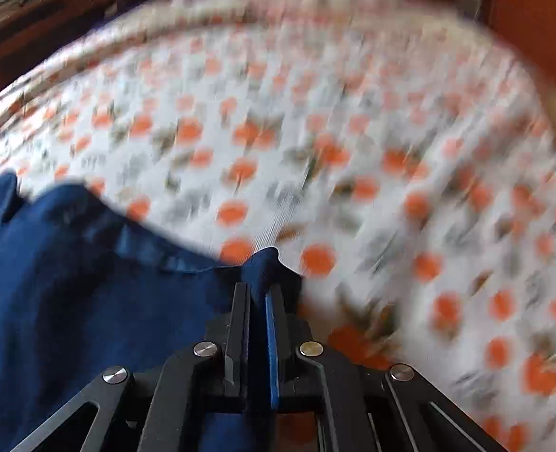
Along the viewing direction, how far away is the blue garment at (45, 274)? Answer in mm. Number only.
133
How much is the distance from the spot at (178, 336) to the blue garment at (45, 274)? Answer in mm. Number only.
94
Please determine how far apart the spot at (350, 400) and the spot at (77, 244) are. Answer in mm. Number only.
172
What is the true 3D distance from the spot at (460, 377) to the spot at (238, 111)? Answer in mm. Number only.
303
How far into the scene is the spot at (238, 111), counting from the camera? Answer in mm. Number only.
290
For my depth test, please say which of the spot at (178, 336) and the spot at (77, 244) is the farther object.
spot at (77, 244)
